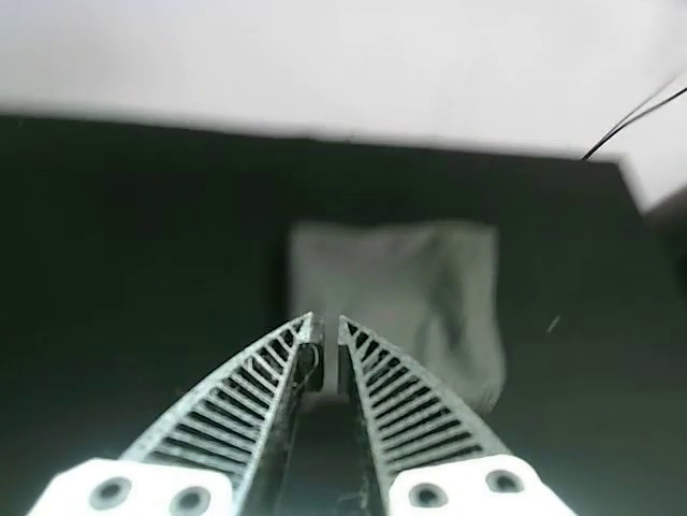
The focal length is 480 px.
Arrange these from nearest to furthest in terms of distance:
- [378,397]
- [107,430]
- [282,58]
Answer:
1. [378,397]
2. [107,430]
3. [282,58]

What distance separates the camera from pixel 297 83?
0.521m

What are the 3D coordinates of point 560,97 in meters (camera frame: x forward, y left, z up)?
(0.572, -0.240, 0.189)

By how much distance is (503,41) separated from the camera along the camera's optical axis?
1.659 ft

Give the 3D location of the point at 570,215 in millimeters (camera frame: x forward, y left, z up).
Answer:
(565, -248, 50)

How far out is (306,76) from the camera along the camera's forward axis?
20.32 inches

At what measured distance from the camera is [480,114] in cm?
58.0

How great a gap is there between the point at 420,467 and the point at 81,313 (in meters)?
0.388

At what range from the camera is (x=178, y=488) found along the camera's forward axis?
2.85 inches

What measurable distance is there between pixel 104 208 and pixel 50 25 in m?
0.178

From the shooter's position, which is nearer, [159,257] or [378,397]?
[378,397]

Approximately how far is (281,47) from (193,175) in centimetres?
15.6

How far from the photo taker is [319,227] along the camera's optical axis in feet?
1.590

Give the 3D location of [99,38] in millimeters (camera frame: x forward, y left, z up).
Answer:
(464, 247, 211)

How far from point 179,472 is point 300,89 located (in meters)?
0.503

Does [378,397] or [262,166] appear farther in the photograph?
[262,166]

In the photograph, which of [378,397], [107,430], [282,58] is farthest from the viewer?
[282,58]

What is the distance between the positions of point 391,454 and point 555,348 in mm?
419

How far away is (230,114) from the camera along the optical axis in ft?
1.773

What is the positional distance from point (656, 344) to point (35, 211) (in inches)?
23.73

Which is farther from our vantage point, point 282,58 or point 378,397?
point 282,58

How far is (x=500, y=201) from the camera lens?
55.4cm

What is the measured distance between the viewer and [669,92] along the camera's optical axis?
581 mm
